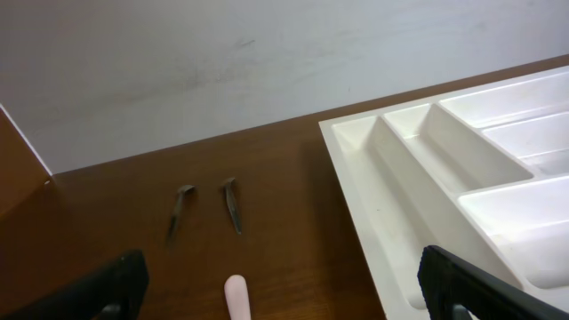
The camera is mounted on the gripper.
(1) What distance separates the spot at (x=526, y=255) from the spot at (x=487, y=148)?
(A) 12.2 centimetres
(B) 7.6 centimetres
Solution: (A)
(2) What distance separates the spot at (x=311, y=140) from the spot at (x=540, y=27)?
(A) 83.6 centimetres
(B) 30.6 centimetres
(C) 50.5 centimetres
Solution: (C)
(3) What distance separates the spot at (x=176, y=12) from the spot at (x=204, y=230)?
(A) 26.4 centimetres
(B) 17.9 centimetres
(C) 39.1 centimetres
Solution: (C)
